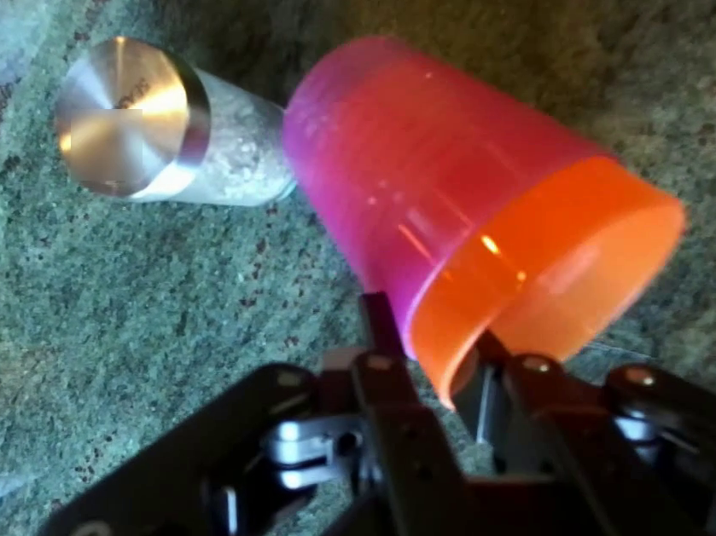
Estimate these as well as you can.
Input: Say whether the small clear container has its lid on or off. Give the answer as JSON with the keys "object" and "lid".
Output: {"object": "small clear container", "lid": "on"}
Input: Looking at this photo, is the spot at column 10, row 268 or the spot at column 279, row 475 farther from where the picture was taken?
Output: the spot at column 10, row 268
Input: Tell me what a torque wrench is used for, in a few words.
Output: tightening bolts to a set torque
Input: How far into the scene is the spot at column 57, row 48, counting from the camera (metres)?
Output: 0.278 meters
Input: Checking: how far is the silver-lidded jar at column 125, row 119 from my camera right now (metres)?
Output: 0.153 meters
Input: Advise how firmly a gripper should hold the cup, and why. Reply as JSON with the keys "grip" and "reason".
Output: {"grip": "gentle", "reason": "its thin wall could bend or crack if squeezed hard"}
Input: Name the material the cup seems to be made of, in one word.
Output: plastic
